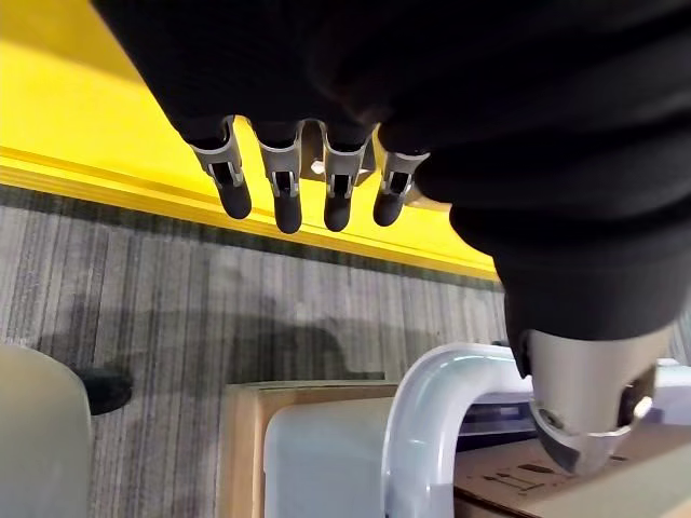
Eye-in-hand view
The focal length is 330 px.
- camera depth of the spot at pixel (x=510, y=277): 75 millimeters
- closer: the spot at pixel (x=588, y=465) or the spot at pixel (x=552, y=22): the spot at pixel (x=552, y=22)
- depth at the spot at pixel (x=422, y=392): 171 millimeters
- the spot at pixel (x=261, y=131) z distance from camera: 125 millimeters
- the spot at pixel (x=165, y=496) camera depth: 472 millimeters
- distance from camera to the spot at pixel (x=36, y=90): 334 millimeters
